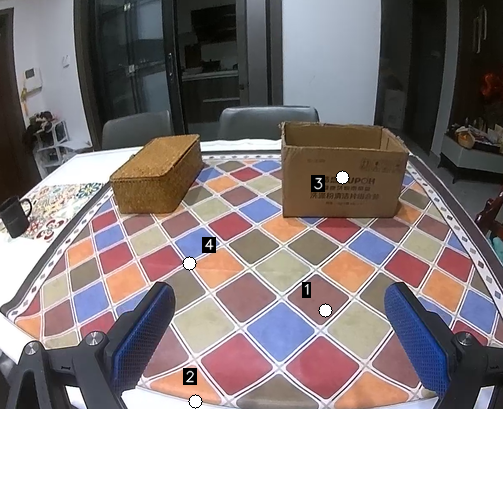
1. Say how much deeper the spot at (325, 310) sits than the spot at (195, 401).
Depth difference is 9.5 cm.
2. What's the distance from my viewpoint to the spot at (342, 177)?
Its depth is about 43.5 cm.
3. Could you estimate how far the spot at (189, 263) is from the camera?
Approximately 41.7 cm.
